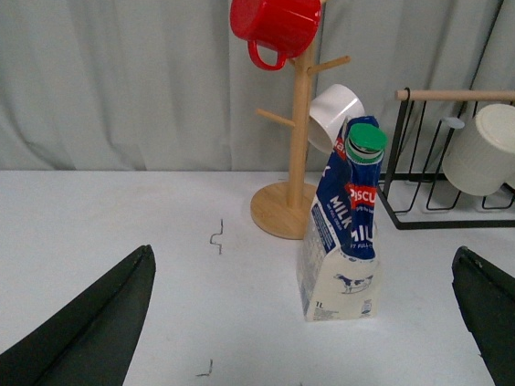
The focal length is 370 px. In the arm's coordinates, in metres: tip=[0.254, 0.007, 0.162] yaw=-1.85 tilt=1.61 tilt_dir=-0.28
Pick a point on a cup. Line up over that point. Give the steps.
Cup: pixel (502, 137)
Spot straight below the gripper: below the image
Offset right in the image: about 0.267 m
Offset up in the image: about 0.302 m
Image right, in the arm's axes = (cos(yaw), sin(yaw)) = (cos(-1.85), sin(-1.85)) = (-0.276, -0.961)
Image up, in the arm's axes = (-sin(yaw), cos(yaw)) = (0.961, -0.276)
Move = offset right * image right + offset up * image up = 0.267 * (-0.276, -0.961) + 0.302 * (0.961, -0.276) = (0.217, -0.340) m
New position = tip + move = (0.254, 0.007) + (0.217, -0.340) = (0.471, -0.333) m
Distance to move = sqrt(0.217^2 + (-0.340)^2) = 0.403 m
Lined up to begin with (within 0.02 m)? 0.403 >= 0.02, so no
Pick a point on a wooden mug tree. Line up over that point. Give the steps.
Wooden mug tree: pixel (280, 205)
Spot straight below the gripper: below the image
Offset right in the image: about 0.025 m
Offset up in the image: about 0.364 m
Image right, in the arm's axes = (cos(yaw), sin(yaw)) = (cos(-1.85), sin(-1.85)) = (-0.276, -0.961)
Image up, in the arm's axes = (-sin(yaw), cos(yaw)) = (0.961, -0.276)
Move = offset right * image right + offset up * image up = 0.025 * (-0.276, -0.961) + 0.364 * (0.961, -0.276) = (0.343, -0.124) m
New position = tip + move = (0.254, 0.007) + (0.343, -0.124) = (0.597, -0.117) m
Distance to move = sqrt(0.343^2 + (-0.124)^2) = 0.365 m
Lined up to begin with (within 0.02 m)? 0.365 >= 0.02, so no
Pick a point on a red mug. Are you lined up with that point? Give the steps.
Red mug: pixel (275, 14)
Spot straight below the gripper: below the image
Offset right in the image: about 0.002 m
Offset up in the image: about 0.296 m
Image right, in the arm's axes = (cos(yaw), sin(yaw)) = (cos(-1.85), sin(-1.85)) = (-0.276, -0.961)
Image up, in the arm's axes = (-sin(yaw), cos(yaw)) = (0.961, -0.276)
Move = offset right * image right + offset up * image up = 0.002 * (-0.276, -0.961) + 0.296 * (0.961, -0.276) = (0.284, -0.084) m
New position = tip + move = (0.254, 0.007) + (0.284, -0.084) = (0.538, -0.077) m
Distance to move = sqrt(0.284^2 + (-0.084)^2) = 0.296 m
Lined up (within 0.02 m)? 0.296 >= 0.02, so no
